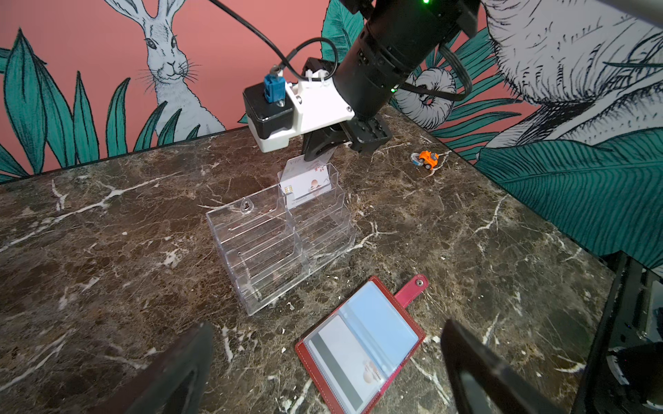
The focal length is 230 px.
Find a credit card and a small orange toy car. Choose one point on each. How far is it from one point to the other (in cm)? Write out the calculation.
Credit card: pixel (344, 355), depth ≈ 29.5 cm
Small orange toy car: pixel (426, 159), depth ≈ 57.9 cm
Gap in the image plane ≈ 36.1 cm
Depth gap = 57.9 - 29.5 = 28.4 cm
Straight-line distance = sqrt(gap in the image plane^2 + depth gap^2) = sqrt(36.1^2 + 28.4^2) = 45.9 cm
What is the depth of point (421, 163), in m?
0.595
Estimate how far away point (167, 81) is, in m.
0.441
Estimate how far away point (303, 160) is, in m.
0.313
